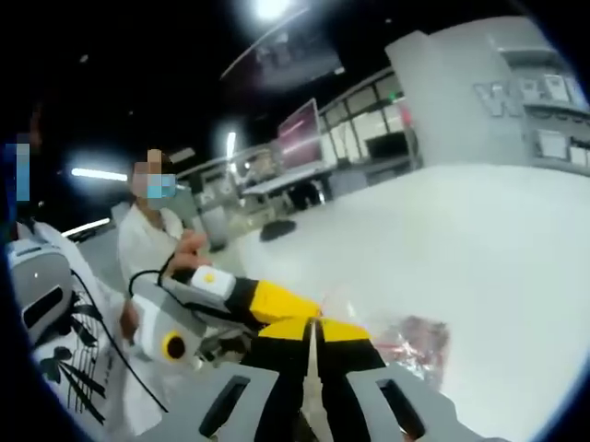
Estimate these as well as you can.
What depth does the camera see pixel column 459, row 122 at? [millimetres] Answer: 1673 millimetres
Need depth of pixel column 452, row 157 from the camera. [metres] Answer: 1.992 metres
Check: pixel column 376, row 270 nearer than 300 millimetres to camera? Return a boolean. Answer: True
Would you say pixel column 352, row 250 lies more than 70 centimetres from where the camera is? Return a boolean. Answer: False
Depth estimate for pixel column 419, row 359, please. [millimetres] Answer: 100 millimetres
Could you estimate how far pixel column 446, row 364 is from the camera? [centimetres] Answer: 8.7 centimetres
